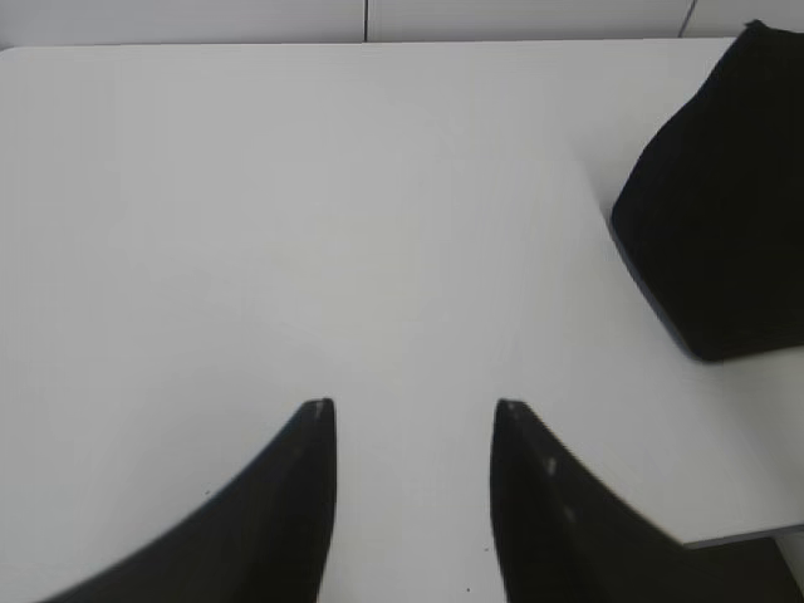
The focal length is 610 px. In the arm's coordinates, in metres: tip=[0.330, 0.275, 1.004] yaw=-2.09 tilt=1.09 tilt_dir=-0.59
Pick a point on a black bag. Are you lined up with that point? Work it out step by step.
Black bag: pixel (729, 212)
Where the gripper would land if it went straight down: below the image
Error right in the image ≈ 0.205 m
Error up in the image ≈ 0.223 m
Image right, in the arm's axes = (cos(yaw), sin(yaw)) = (cos(-2.09), sin(-2.09)) = (-0.496, -0.868)
Image up, in the arm's axes = (-sin(yaw), cos(yaw)) = (0.868, -0.496)
Move = error right · image right + error up · image up = 0.205 · (-0.496, -0.868) + 0.223 · (0.868, -0.496) = (0.092, -0.289) m
New position = tip + move = (0.330, 0.275) + (0.092, -0.289) = (0.422, -0.014) m
Distance to move = √(0.092² + (-0.289)²) = 0.303 m
Lined up (within 0.02 m)? 0.303 ≥ 0.02, so no
